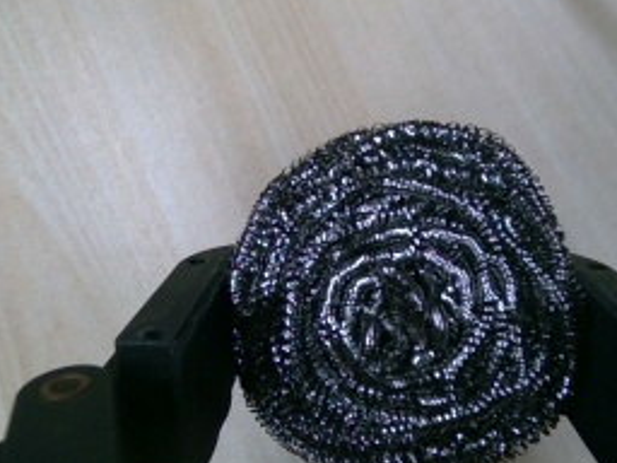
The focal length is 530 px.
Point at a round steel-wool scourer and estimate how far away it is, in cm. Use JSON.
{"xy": [406, 288], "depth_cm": 7.0}
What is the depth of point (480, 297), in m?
0.069
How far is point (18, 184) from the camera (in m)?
0.138
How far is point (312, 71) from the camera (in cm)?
13.4
